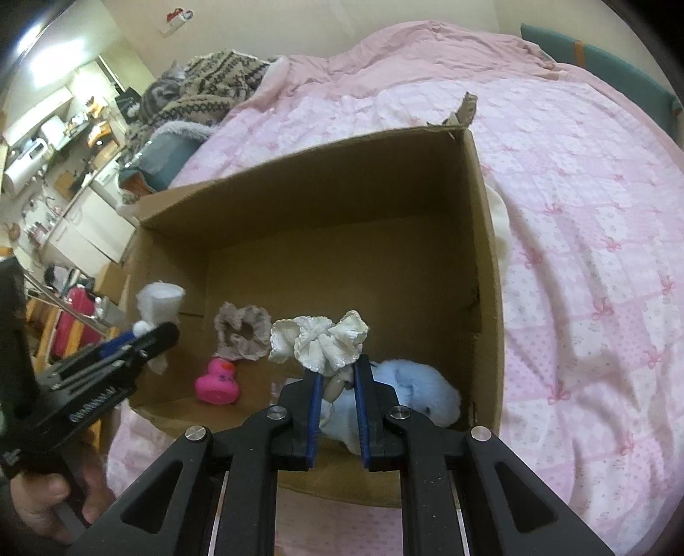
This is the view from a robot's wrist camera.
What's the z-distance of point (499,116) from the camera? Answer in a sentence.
In this image, the depth of point (499,116) is roughly 13.4 inches.
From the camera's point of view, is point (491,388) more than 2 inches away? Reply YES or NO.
YES.
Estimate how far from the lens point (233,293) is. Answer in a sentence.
The image puts point (233,293) at a depth of 10.6 inches.
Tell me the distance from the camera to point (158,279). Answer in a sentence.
Seen from the camera, point (158,279) lies at a depth of 8.8 inches.
